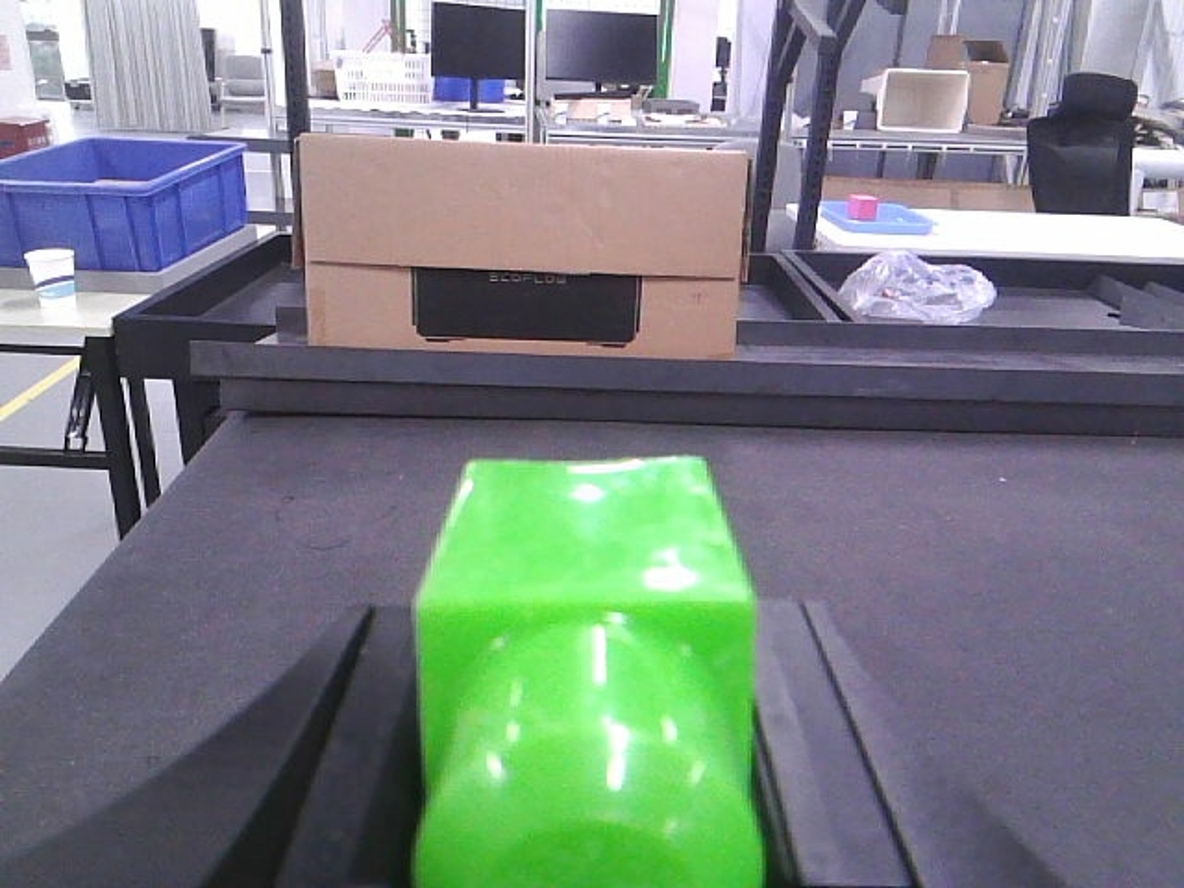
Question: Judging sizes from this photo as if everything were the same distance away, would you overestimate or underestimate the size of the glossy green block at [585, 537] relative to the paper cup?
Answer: overestimate

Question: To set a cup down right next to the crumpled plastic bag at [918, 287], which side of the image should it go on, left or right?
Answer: right

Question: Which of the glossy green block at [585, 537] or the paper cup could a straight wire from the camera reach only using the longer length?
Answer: the paper cup

